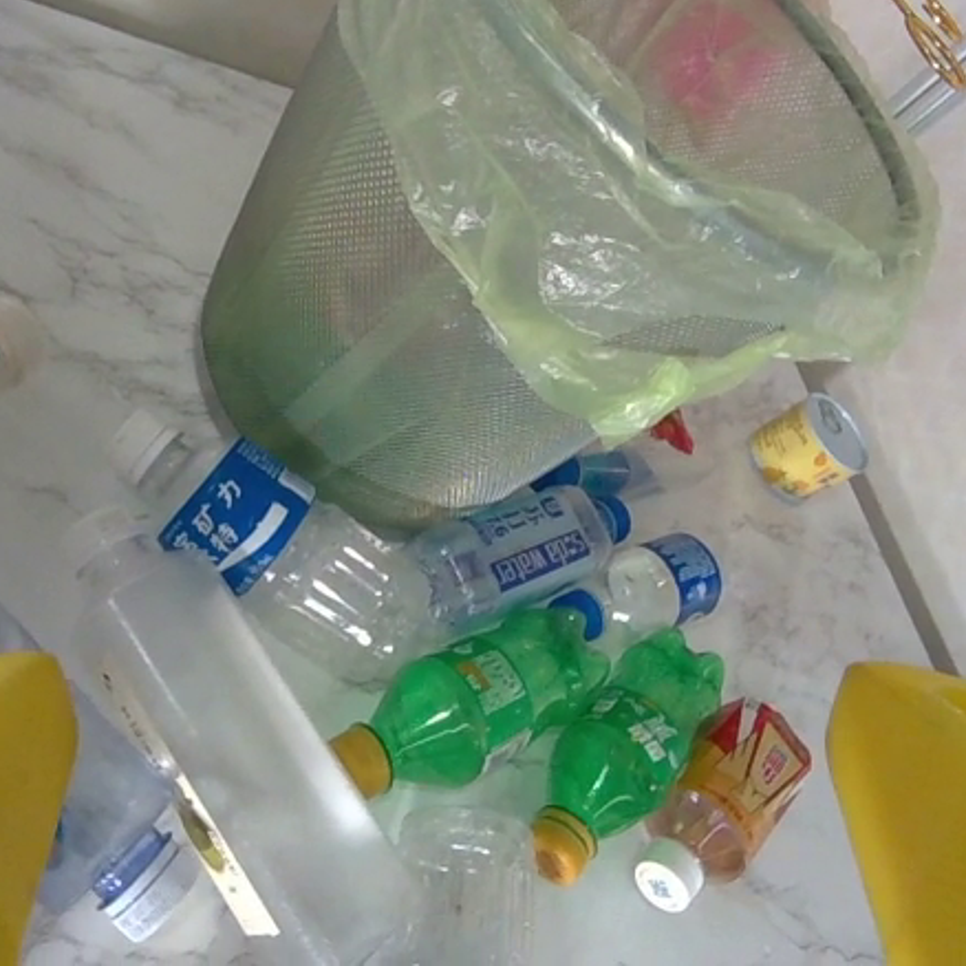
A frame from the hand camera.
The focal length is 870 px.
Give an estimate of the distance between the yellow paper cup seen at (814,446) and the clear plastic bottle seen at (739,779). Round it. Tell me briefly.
Roughly 0.32 m.
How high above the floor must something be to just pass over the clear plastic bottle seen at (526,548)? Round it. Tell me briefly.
It reaches 0.06 m.
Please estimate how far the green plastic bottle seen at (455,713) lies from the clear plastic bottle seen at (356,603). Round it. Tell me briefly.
I'd say 0.07 m.
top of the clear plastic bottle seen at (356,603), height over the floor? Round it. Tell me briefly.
Its top is 0.06 m up.
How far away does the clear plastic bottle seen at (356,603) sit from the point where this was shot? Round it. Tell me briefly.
Estimated at 0.39 m.
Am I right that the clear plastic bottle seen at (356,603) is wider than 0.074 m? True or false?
false
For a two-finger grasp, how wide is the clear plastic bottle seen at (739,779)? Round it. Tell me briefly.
It's about 0.05 m across.
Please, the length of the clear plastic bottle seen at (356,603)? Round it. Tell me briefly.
I make the clear plastic bottle seen at (356,603) about 0.17 m.
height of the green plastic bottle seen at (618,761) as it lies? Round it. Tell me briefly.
It stands 0.06 m high.
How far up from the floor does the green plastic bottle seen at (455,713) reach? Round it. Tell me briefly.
It's 0.06 m tall.
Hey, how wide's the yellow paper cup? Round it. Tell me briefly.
I'd estimate 0.09 m.
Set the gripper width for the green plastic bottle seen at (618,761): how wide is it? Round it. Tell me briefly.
0.06 m
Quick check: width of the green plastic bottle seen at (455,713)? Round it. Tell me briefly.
0.06 m wide.
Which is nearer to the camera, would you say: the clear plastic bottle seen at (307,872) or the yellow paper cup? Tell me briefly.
It's the clear plastic bottle.
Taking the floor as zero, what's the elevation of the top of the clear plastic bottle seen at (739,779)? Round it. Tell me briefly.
Its top is 0.06 m up.
